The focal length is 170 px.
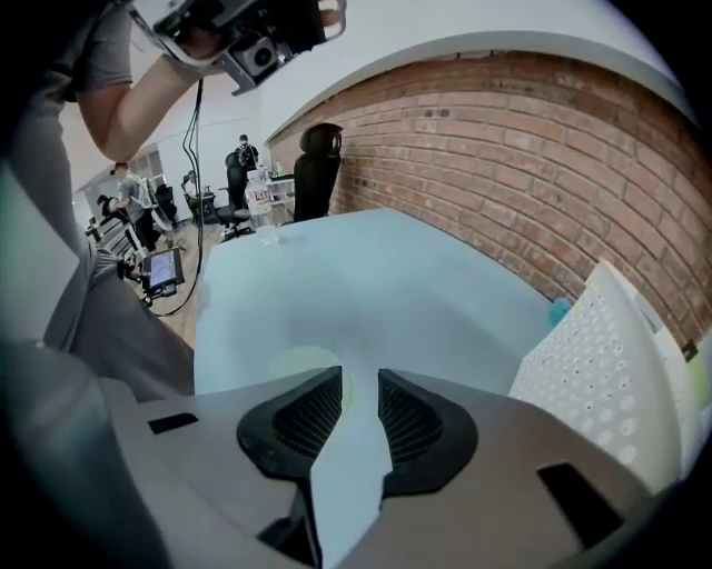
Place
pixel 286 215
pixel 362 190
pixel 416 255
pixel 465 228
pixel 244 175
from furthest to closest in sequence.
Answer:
1. pixel 286 215
2. pixel 244 175
3. pixel 362 190
4. pixel 465 228
5. pixel 416 255

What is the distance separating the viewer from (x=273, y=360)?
0.221 meters

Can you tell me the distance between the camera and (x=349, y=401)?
186 mm

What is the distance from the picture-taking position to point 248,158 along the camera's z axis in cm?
155.9

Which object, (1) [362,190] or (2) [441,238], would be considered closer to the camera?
(2) [441,238]

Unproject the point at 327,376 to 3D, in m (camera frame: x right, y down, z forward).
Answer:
(-0.017, 0.053, 0.090)

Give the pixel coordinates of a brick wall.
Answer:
(522,145)

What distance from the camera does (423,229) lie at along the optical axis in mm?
611

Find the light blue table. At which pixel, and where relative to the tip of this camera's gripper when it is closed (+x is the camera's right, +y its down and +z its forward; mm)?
(368, 278), offset (32, -69, 266)

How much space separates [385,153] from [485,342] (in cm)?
88.3

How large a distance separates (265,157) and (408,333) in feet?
15.105

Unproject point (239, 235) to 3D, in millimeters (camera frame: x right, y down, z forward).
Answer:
(-1638, -706, 2017)

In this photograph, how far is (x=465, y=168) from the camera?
44.6 centimetres

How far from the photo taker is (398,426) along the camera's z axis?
3.14 inches

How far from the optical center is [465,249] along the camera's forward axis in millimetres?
512

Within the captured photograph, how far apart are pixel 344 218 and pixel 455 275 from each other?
18.69 inches

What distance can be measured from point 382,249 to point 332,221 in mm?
272

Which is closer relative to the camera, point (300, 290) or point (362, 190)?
point (300, 290)

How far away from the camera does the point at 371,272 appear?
0.389 metres
